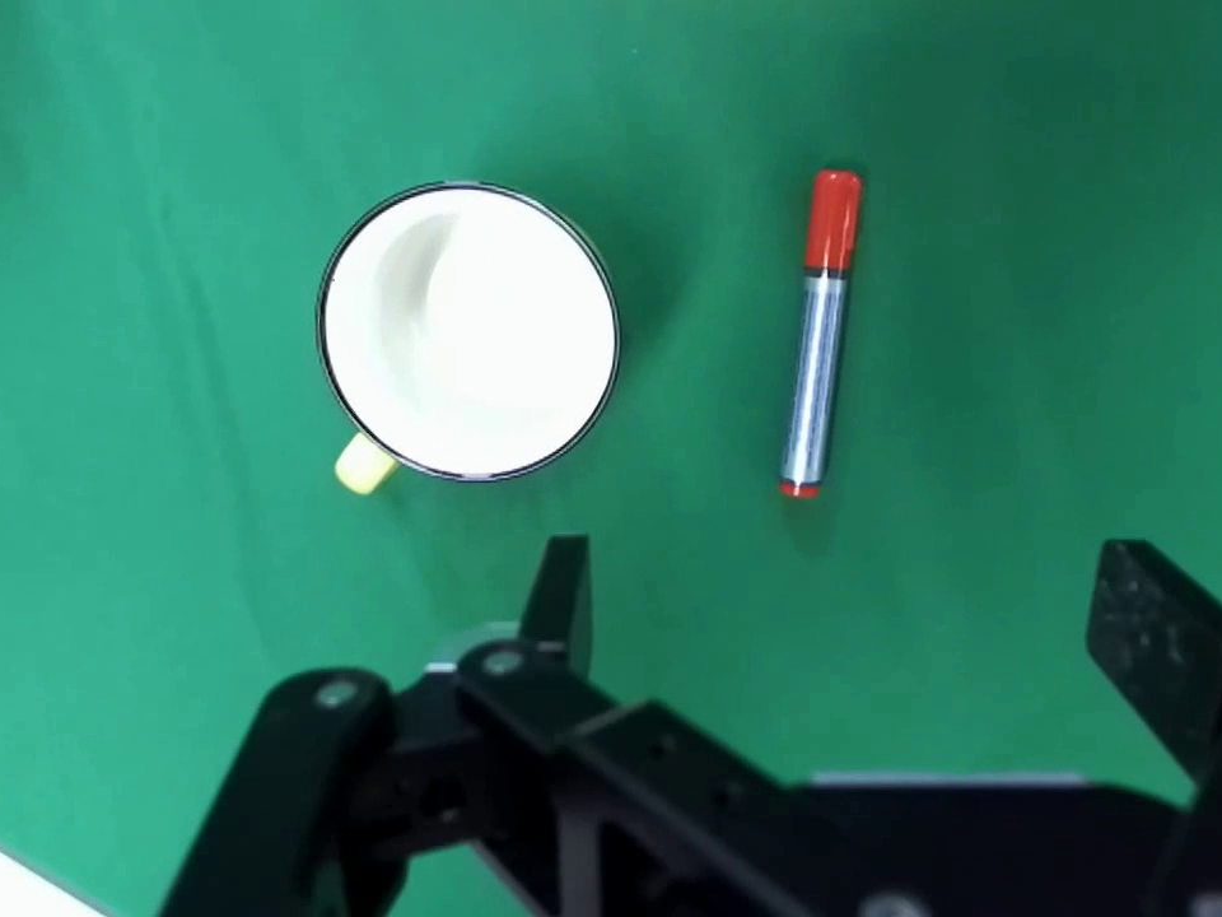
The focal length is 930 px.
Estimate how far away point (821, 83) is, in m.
0.355
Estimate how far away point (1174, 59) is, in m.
0.355
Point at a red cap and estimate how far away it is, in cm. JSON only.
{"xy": [834, 220], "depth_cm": 35.6}
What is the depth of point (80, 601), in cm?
41.2
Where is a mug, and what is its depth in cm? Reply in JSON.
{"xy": [466, 303], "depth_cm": 37.1}
